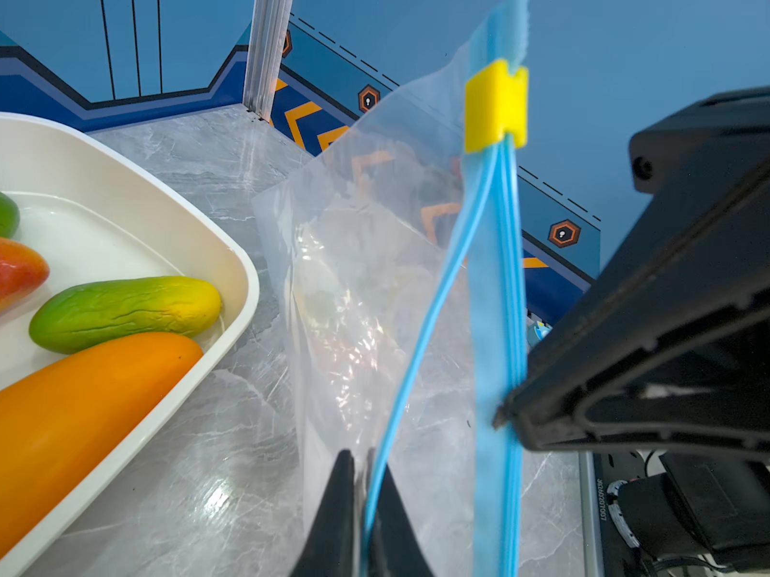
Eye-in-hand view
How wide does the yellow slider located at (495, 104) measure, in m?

approximately 0.013 meters

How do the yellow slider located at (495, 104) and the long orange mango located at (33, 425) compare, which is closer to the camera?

the yellow slider

